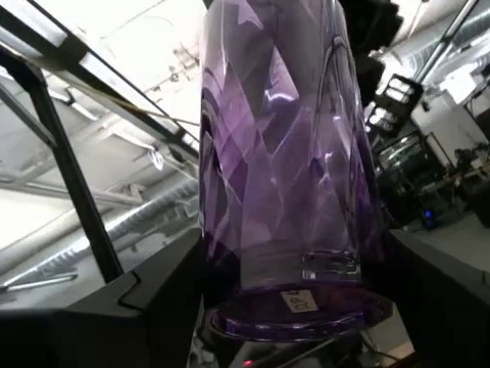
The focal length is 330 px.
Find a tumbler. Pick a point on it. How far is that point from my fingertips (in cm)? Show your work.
Where the fingertips would meet: at (302, 242), depth: about 10.9 cm
Tumbler: at (289, 163), depth: about 9.3 cm
Ahead = object depth - fingertip depth = 9.3 - 10.9 = -1.6 cm
Right of the fingertips: about -0.5 cm
Down from the fingertips: about -2.5 cm
Straight-line distance = sqrt(ahead^2 + right^2 + down^2) = sqrt((-1.6)^2 + (-0.5)^2 + (-2.5)^2) = 3.0 cm
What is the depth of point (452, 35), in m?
4.072
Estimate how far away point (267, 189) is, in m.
0.092
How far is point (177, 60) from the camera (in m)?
2.822
